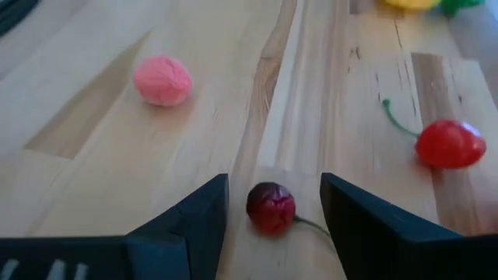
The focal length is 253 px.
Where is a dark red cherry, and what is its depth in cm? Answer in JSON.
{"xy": [271, 207], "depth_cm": 10.2}
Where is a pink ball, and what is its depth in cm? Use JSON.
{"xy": [162, 80], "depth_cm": 13.2}
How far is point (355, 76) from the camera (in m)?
0.165
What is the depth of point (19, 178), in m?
0.126
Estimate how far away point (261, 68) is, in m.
0.169
